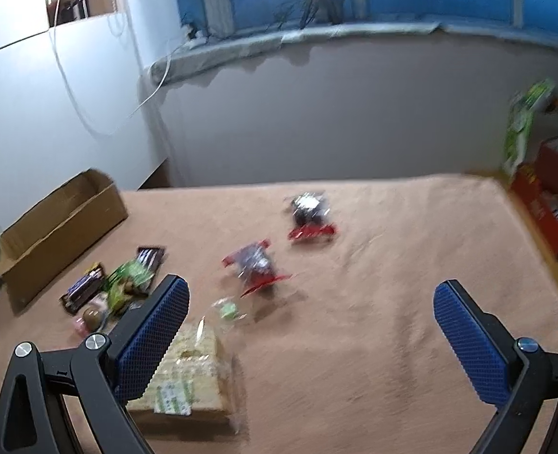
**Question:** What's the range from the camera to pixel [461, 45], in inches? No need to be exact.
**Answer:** around 21in

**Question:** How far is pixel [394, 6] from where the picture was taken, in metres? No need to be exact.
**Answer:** around 1.05m

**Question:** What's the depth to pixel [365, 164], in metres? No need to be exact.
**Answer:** around 0.83m

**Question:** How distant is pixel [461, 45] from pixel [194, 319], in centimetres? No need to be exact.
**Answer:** around 82cm

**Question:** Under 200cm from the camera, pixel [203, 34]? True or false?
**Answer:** true

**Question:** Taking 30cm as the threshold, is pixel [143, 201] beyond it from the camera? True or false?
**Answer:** true

